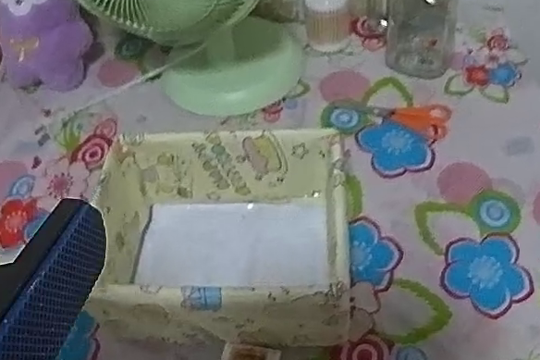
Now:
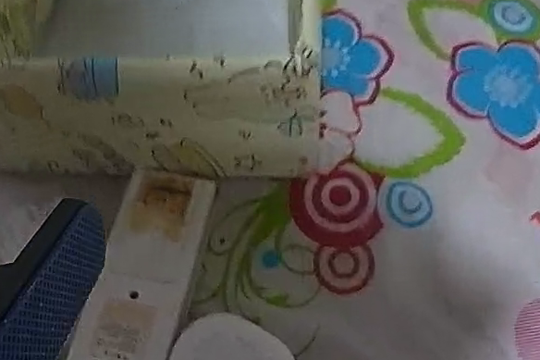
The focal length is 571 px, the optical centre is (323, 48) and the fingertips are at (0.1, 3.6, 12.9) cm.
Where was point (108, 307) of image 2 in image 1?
out of view
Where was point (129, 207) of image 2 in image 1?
out of view
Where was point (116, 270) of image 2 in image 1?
out of view
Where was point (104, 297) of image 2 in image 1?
out of view
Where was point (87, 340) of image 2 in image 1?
out of view
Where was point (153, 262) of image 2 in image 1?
out of view
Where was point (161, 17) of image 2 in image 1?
[232, 225]
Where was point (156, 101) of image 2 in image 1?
[245, 311]
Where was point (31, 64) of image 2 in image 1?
[162, 291]
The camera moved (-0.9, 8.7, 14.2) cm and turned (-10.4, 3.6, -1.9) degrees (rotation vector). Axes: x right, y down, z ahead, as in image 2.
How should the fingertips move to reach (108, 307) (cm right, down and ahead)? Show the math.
Same point in image 1: out of view, so can't triangulate
Depth by eye ≈ 22.5 cm
Right of the camera ≈ -9.7 cm
Down from the camera ≈ 11.7 cm
Offset = (right, down, depth) - fingertips = (-9.7, 11.7, 22.5) - (0.1, 3.6, 12.9) = (-9.8, 8.1, 9.6) cm
Between the fingers? no
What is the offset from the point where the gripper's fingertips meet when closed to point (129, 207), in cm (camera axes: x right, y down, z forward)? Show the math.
Same point in image 1: out of view, so can't triangulate
Depth by eye ≈ 26.4 cm
Right of the camera ≈ -9.6 cm
Down from the camera ≈ 7.9 cm
Offset = (right, down, depth) - fingertips = (-9.6, 7.9, 26.4) - (0.1, 3.6, 12.9) = (-9.7, 4.3, 13.5) cm
Between the fingers? no
